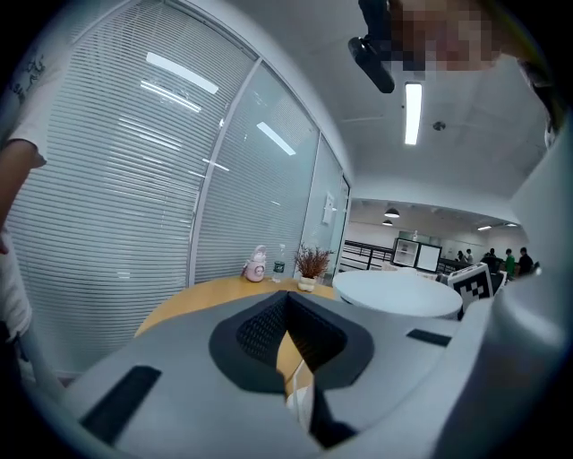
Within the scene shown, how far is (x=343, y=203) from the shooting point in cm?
284.7

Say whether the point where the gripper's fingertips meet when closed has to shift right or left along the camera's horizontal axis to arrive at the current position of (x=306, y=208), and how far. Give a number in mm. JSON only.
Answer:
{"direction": "right", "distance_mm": 214}

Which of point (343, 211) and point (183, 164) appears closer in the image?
point (183, 164)

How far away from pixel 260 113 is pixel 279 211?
76.5cm

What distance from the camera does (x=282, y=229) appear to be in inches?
47.31

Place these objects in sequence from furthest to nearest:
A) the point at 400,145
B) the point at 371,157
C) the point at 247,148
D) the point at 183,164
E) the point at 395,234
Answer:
the point at 395,234, the point at 371,157, the point at 400,145, the point at 247,148, the point at 183,164

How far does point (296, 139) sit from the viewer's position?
1.14 m

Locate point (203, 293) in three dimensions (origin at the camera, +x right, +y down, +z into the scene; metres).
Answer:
(-0.355, 0.279, 0.492)

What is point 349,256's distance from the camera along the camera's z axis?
4.14 m

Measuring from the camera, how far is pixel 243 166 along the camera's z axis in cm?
78.2

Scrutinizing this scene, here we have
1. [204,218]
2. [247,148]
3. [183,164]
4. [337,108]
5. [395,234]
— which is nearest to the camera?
[183,164]

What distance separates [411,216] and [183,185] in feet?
20.02

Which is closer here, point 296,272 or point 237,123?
point 237,123

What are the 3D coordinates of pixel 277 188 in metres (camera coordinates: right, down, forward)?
(-0.078, -0.320, 1.054)

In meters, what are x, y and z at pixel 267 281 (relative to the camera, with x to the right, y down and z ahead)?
(-0.119, 0.319, 0.783)

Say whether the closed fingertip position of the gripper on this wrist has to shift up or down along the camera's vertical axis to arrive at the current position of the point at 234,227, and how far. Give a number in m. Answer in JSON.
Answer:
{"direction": "up", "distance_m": 0.061}

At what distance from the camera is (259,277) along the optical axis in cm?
72.6

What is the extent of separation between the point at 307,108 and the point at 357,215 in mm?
4545

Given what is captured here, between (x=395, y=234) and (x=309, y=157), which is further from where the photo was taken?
(x=395, y=234)

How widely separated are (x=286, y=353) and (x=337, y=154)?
8.251 feet

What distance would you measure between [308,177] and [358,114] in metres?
2.16

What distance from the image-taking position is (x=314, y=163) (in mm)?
1473

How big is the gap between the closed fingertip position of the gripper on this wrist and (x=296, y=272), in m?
1.51

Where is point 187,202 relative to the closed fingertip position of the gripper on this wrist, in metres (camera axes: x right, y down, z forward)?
(-0.497, -0.183, 0.461)

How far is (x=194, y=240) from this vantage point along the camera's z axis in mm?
629

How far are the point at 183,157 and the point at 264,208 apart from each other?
60.9 centimetres

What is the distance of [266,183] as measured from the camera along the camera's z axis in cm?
95.7
